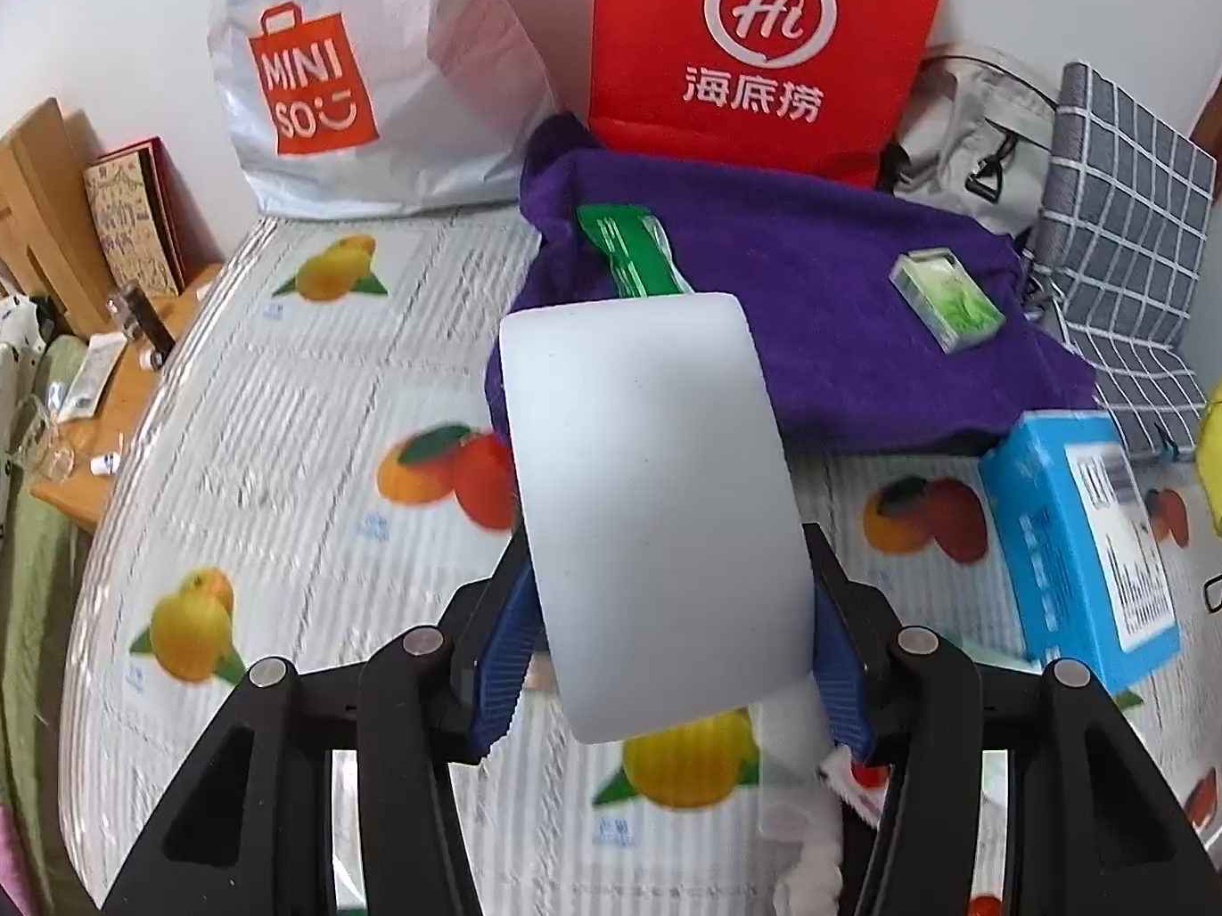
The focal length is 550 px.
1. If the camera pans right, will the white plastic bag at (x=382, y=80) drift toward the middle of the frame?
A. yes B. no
B
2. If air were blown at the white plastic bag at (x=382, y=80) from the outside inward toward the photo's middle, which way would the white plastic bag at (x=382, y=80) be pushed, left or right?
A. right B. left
A
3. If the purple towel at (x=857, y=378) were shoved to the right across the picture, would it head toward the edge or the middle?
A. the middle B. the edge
B
